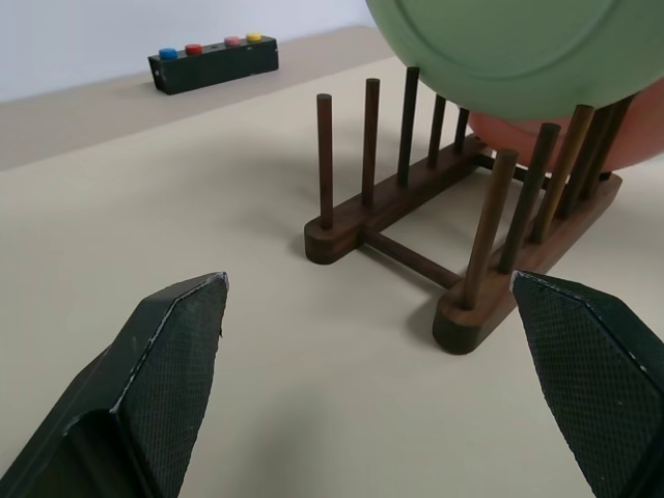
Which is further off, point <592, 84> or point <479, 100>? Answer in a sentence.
It's point <479, 100>.

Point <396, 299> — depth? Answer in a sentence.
I'd estimate 22.0 centimeters.

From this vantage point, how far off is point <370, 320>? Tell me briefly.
Maybe 20.7 centimeters.

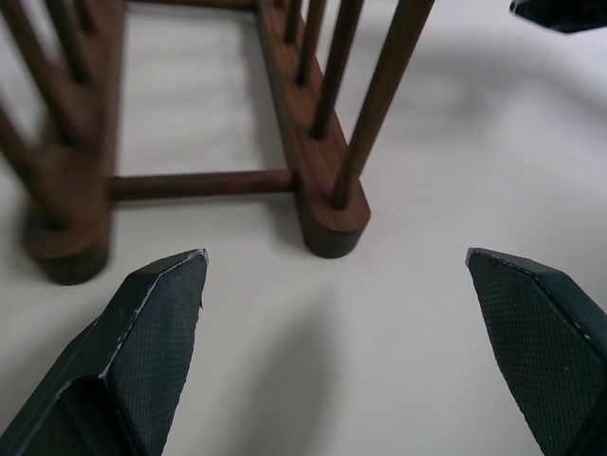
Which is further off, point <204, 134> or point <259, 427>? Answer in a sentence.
It's point <204, 134>.

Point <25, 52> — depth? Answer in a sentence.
I'd estimate 11.9 centimeters.

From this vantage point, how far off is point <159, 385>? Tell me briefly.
Maybe 6.9 centimeters.

